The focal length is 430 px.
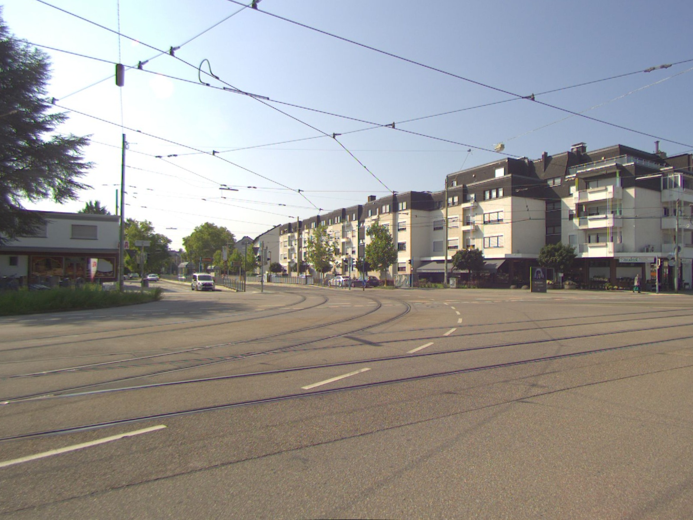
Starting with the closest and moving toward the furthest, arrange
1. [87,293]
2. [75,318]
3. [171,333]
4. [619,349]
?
[619,349] → [171,333] → [75,318] → [87,293]

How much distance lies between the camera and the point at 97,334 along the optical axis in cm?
1049

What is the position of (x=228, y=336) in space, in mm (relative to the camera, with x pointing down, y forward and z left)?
(1776, 10260, 2817)

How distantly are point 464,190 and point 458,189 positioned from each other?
740 millimetres

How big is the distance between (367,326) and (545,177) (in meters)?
46.8

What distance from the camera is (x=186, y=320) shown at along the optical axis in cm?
1373

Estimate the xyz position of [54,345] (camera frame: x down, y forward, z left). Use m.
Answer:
(1.70, 8.92, 6.04)

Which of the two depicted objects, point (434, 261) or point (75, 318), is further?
point (434, 261)

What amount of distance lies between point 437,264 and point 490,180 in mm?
11742

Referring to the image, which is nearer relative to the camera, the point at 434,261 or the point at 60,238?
the point at 60,238

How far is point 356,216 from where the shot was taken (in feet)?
231

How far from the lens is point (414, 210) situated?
59.1m

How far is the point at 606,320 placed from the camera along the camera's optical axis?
45.8 feet

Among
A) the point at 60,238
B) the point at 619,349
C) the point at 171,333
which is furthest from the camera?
the point at 60,238

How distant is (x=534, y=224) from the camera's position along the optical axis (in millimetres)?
50393

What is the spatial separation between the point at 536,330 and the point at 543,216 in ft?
144

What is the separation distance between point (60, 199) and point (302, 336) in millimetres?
27853

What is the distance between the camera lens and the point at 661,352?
8.32 metres

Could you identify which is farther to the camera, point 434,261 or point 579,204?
point 434,261

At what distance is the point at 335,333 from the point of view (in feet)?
35.2

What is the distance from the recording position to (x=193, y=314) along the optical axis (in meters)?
15.3

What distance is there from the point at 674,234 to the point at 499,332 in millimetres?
48906

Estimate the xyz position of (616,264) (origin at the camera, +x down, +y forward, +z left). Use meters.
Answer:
(0.50, 44.10, -28.16)
